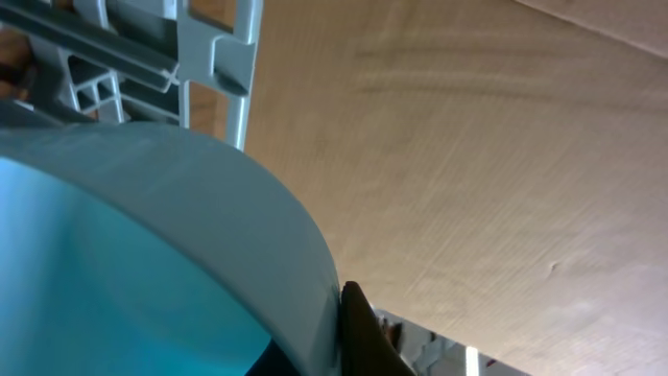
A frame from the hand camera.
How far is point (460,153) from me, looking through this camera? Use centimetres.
approximately 32.8 centimetres
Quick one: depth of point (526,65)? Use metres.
approximately 0.269 metres
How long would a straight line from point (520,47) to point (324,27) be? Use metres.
approximately 0.165 metres
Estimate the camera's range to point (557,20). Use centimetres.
approximately 24.7 centimetres
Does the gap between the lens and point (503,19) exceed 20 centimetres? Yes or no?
yes
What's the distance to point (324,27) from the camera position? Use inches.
approximately 12.1 inches
